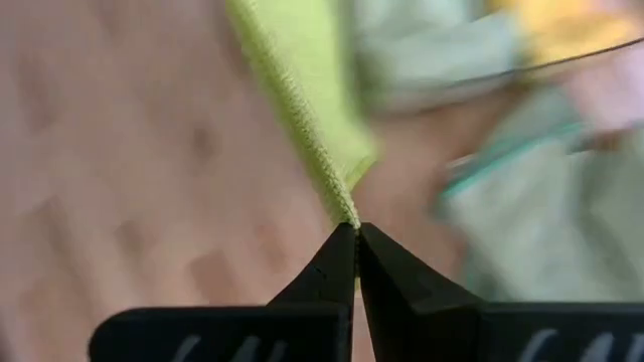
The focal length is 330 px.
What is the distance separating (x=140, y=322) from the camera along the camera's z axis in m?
0.04

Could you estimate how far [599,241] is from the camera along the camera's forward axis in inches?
10.73

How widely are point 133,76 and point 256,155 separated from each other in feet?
0.50

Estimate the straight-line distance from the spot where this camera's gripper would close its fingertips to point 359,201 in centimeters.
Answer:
20.2

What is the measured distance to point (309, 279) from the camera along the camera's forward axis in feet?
0.22

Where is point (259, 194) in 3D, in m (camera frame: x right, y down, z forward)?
(-0.065, 0.012, 0.313)

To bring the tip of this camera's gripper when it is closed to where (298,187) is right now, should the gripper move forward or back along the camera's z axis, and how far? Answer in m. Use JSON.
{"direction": "forward", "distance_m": 0.204}

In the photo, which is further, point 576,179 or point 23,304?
point 23,304

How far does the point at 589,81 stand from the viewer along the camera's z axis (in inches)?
11.93

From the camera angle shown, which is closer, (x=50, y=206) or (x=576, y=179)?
(x=576, y=179)

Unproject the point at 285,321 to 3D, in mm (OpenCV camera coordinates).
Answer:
(-4, 15, 34)

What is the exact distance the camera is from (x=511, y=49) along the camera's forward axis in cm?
25.4

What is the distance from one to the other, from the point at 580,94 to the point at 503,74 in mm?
81

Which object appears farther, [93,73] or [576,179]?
[93,73]

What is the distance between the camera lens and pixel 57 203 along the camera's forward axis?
316 millimetres

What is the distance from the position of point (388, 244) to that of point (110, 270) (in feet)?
1.05

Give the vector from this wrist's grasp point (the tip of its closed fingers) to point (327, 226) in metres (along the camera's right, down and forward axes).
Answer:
(-0.010, 0.024, 0.199)

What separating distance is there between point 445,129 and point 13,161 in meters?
0.43

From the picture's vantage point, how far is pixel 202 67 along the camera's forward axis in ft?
1.08

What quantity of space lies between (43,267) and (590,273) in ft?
1.65

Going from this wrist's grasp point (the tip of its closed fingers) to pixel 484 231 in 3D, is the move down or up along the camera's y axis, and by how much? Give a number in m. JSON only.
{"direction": "down", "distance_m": 0.026}

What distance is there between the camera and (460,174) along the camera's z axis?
1.021ft

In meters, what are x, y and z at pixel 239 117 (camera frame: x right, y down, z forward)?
(-0.086, -0.064, 0.322)

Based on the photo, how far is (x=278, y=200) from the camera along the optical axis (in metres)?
0.31

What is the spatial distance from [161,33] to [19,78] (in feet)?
0.50
